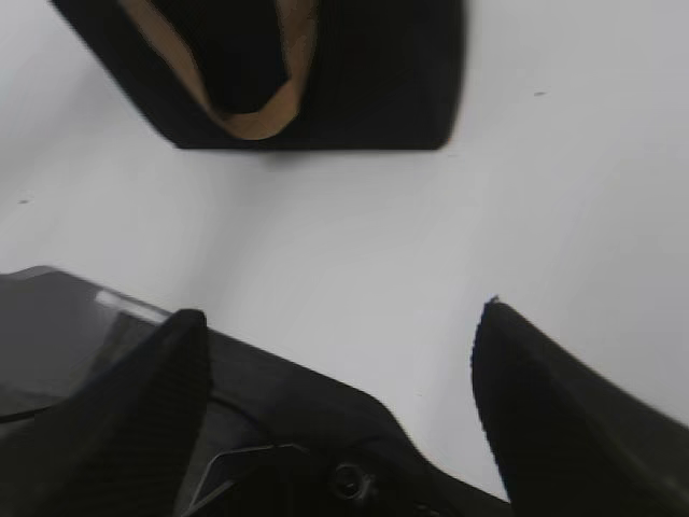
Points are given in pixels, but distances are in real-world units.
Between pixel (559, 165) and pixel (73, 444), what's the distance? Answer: It's about 13.5 in.
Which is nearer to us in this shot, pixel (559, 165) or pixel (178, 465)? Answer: pixel (178, 465)
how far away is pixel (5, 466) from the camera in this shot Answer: Roughly 2.5 in.
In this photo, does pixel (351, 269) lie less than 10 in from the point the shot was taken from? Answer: no
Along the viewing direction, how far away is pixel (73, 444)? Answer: The depth is 2.7 in.
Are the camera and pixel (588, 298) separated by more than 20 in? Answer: no
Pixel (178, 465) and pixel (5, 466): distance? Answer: It comes to 1.7 in.
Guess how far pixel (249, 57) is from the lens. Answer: 13.8 in from the camera.
